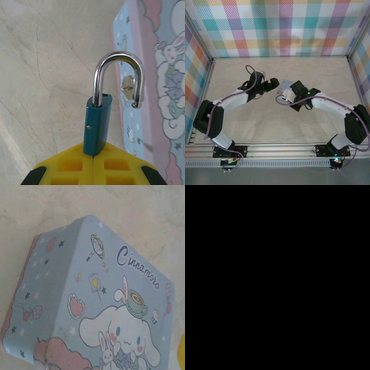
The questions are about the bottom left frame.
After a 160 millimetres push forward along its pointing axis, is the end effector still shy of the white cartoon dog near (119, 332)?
no

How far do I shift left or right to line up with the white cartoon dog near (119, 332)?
48 millimetres right

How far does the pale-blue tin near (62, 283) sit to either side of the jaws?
2 millimetres left

